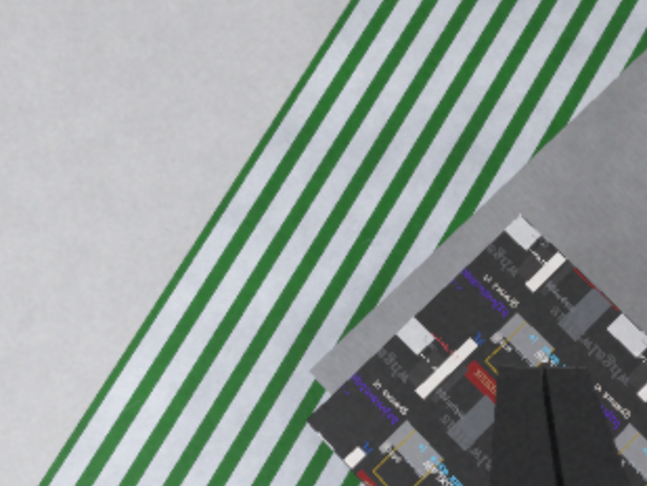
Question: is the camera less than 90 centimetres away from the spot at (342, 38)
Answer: yes

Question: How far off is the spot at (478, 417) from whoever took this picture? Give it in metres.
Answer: About 0.343 metres from the camera.

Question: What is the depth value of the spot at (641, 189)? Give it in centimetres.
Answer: About 44.5 centimetres from the camera.

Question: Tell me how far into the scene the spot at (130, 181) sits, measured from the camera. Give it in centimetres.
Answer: 142.4 centimetres or so.

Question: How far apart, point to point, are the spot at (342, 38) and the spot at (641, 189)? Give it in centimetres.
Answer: Approximately 21.7 centimetres.

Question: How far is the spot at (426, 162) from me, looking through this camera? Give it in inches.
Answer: 18.8 inches.

